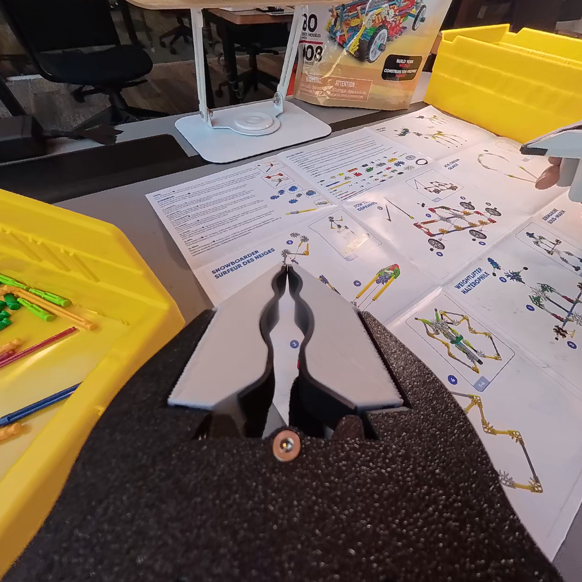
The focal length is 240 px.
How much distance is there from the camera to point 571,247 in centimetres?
27.4

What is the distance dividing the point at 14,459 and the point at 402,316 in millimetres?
278

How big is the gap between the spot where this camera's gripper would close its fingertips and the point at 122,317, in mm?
138

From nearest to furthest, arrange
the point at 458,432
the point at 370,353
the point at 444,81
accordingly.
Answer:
1. the point at 458,432
2. the point at 370,353
3. the point at 444,81

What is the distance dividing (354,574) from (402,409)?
0.116 ft

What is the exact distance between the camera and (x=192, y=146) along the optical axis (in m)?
0.361

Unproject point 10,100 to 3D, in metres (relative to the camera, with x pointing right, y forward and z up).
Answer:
(-1.414, 1.230, 0.961)

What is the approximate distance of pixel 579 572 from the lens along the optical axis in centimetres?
12.8

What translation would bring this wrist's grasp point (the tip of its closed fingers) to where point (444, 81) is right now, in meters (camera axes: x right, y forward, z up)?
(0.293, 0.313, 0.384)

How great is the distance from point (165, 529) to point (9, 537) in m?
0.121

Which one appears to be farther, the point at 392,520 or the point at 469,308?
the point at 469,308

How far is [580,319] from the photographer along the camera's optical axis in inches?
8.64

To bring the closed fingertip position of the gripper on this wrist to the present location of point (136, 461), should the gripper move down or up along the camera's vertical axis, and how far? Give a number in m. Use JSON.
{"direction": "down", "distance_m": 0.051}

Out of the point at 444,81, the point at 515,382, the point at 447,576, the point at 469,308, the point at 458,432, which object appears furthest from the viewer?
the point at 444,81

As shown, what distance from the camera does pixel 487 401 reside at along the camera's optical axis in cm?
17.5

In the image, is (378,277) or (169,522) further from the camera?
(378,277)

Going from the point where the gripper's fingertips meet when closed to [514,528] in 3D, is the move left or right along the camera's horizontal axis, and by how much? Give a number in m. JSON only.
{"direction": "right", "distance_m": 0.041}

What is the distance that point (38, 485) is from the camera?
10.2 centimetres

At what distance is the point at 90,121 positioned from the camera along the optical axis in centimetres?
158.6

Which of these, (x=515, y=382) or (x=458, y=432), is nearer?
(x=458, y=432)

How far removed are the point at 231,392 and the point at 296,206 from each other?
0.263 metres

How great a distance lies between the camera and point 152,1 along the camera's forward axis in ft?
0.750

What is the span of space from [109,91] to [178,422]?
6.880ft

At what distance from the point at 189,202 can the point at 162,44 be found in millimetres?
4259

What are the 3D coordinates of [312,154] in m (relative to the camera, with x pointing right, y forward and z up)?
(0.032, 0.368, 0.206)

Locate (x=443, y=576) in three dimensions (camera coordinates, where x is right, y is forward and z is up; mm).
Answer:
(23, 37, -43)

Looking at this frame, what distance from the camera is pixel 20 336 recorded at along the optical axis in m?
0.183
